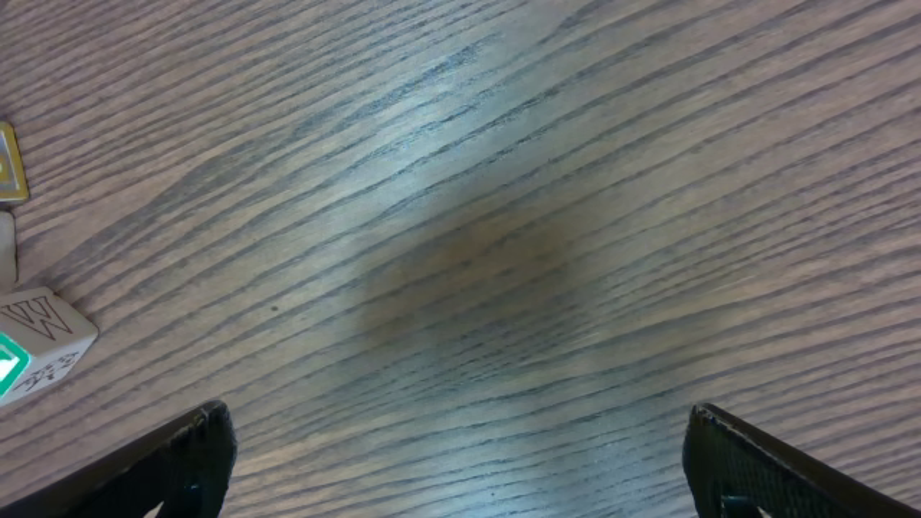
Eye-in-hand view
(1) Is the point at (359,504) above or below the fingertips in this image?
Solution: below
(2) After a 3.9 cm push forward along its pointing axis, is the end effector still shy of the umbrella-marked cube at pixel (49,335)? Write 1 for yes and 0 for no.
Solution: 1
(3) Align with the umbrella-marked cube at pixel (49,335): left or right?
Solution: left
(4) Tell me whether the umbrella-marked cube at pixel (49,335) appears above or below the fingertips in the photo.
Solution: above
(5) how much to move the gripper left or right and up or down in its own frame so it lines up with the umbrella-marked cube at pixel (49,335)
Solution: left: 15.6 cm, then down: 3.0 cm
